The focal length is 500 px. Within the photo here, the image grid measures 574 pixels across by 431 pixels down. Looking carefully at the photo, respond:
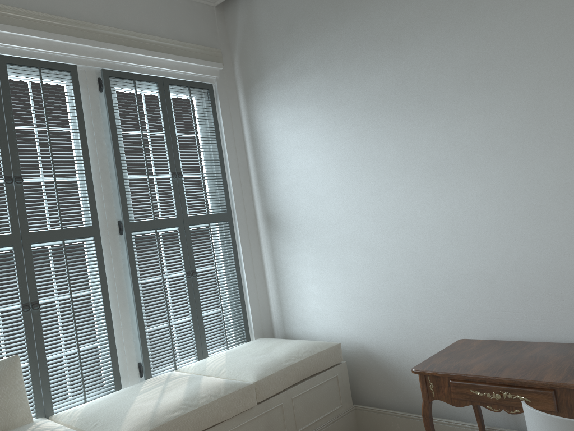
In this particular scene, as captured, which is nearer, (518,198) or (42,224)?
(518,198)

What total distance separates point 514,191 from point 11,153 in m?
2.62

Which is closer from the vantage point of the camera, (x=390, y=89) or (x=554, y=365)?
(x=554, y=365)

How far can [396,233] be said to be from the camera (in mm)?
3000

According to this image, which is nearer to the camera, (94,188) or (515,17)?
(515,17)

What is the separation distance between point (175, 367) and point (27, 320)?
96cm

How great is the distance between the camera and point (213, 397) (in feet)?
8.05

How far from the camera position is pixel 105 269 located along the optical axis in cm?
298

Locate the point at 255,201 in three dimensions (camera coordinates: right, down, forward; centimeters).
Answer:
(-24, -11, 383)

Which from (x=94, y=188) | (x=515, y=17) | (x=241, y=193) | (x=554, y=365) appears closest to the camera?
(x=554, y=365)

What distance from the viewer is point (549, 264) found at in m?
2.43

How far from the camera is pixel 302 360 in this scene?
9.62ft

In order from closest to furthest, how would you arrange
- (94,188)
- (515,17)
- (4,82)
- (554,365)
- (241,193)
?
(554,365), (515,17), (4,82), (94,188), (241,193)

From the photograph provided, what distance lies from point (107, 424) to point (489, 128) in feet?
7.73

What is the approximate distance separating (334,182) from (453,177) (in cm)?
82

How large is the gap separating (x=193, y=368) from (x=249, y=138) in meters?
1.73

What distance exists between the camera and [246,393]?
2.56 m

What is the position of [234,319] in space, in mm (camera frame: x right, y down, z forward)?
(-385, 764, 3653)

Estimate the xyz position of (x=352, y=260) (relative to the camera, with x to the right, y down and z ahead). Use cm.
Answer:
(43, 29, 324)

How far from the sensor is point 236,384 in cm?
258

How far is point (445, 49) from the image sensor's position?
2701mm

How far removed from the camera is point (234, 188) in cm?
375

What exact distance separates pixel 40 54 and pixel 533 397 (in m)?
3.01
